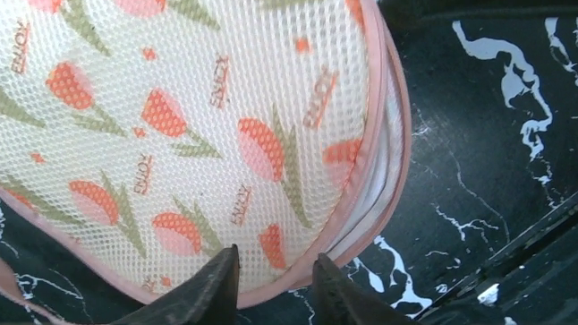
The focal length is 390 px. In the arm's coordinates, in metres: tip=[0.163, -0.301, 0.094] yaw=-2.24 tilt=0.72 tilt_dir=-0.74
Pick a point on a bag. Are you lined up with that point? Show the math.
Bag: at (179, 122)
Where the gripper would land if lowered vertically: (271, 239)
Error right in the picture: about -0.042 m
Error up in the picture: about 0.055 m
Picture right, in the arm's axes = (cos(yaw), sin(yaw)) = (cos(-2.24), sin(-2.24)) = (-0.620, -0.784)
Picture up, in the arm's axes = (-sin(yaw), cos(yaw)) = (0.784, -0.620)
Move = error right * picture right + error up * picture up = -0.042 * (-0.620, -0.784) + 0.055 * (0.784, -0.620) = (0.069, -0.001) m
Goal = tip + move = (0.163, -0.301) + (0.069, -0.001) = (0.232, -0.302) m
Distance to move = sqrt(0.069^2 + (-0.001)^2) = 0.069 m
Lined up (within 0.02 m)? 0.069 >= 0.02, so no
